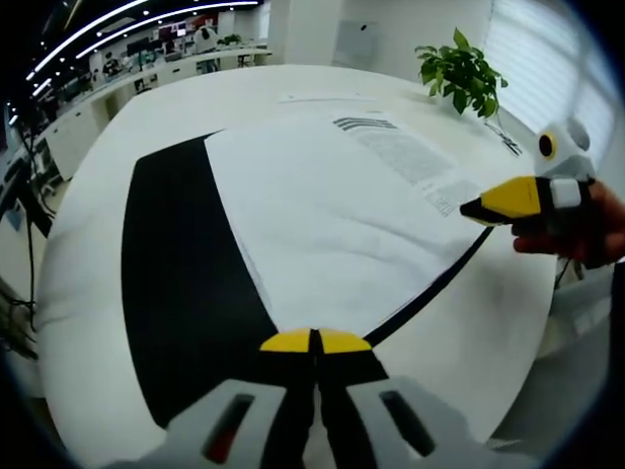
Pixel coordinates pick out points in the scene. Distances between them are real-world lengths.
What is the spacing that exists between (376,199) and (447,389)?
18.1 centimetres

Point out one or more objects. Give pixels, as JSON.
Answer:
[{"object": "potted plant", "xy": [462, 74]}]

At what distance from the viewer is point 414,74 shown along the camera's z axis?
1.847 metres

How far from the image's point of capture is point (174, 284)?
0.130 m

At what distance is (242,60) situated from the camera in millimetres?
3548

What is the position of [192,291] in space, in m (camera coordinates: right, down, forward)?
(-0.084, 0.040, 0.130)

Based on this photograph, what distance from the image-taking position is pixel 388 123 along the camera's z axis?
1.113ft

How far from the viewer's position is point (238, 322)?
122 millimetres

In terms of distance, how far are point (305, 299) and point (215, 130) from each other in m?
0.283

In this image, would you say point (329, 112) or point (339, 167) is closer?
point (339, 167)

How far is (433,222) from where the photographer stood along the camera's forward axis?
187 mm

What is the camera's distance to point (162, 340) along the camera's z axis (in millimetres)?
104

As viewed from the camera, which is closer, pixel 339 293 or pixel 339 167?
pixel 339 293

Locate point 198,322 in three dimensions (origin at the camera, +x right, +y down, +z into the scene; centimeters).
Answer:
(-7.5, 5.8, 11.7)

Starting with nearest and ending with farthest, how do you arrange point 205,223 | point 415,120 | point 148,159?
point 205,223 < point 148,159 < point 415,120

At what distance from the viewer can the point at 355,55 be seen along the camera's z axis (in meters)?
2.384

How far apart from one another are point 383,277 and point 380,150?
0.608ft

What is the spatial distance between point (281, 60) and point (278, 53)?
0.444 ft
